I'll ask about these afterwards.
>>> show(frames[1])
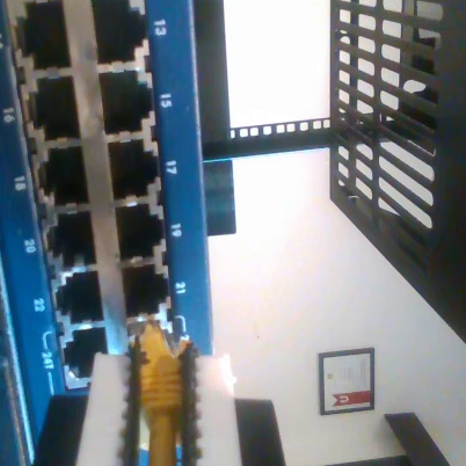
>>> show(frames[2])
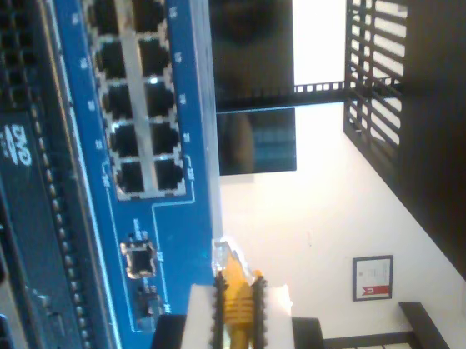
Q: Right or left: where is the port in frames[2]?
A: left
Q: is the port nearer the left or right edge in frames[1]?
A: left
